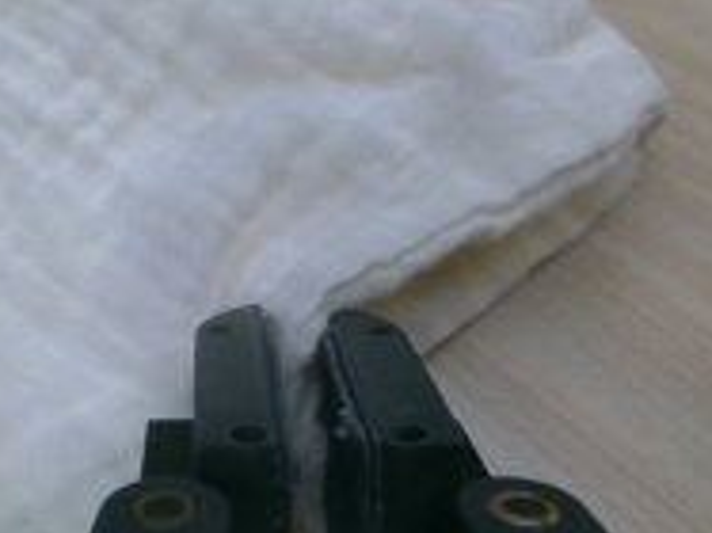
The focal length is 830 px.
distance from camera to pixel (150,310) = 101 millimetres
pixel (310,237) camera range = 107 millimetres
dist pixel (310,237) to pixel (32,481) = 45 millimetres
pixel (146,62) depth = 128 millimetres
pixel (443,36) vs pixel (405,405) nearer = pixel (405,405)
pixel (32,481) camera distance = 88 millimetres
